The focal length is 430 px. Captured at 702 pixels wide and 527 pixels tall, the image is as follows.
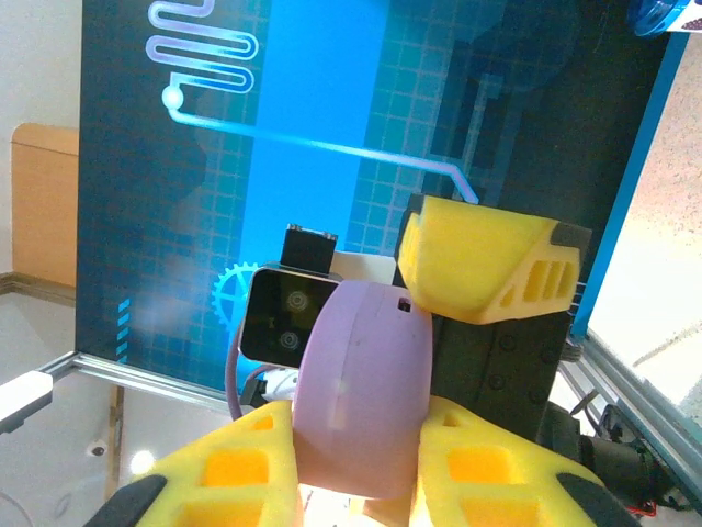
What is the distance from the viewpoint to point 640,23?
0.463 meters

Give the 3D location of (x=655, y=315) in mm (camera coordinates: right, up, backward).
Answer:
(350, -55, -492)

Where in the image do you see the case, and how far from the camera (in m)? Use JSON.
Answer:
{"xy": [362, 401], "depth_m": 0.077}

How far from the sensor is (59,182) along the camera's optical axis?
1.881 metres

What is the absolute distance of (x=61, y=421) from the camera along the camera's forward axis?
100.63 inches

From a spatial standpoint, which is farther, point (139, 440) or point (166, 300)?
point (139, 440)

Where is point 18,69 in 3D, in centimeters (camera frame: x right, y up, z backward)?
(-141.3, 83.7, -179.7)

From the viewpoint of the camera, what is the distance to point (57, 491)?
2.592 meters

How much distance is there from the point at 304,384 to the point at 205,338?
825mm

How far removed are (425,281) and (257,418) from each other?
0.046 meters

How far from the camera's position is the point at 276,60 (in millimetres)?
710

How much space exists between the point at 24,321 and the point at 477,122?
2.308 metres

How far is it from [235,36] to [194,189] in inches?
10.57

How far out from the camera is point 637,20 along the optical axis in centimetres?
46.6

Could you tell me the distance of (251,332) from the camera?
0.181 meters

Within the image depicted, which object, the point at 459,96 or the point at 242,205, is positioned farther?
the point at 242,205

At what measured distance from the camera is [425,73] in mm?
681

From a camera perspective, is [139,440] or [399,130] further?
[139,440]
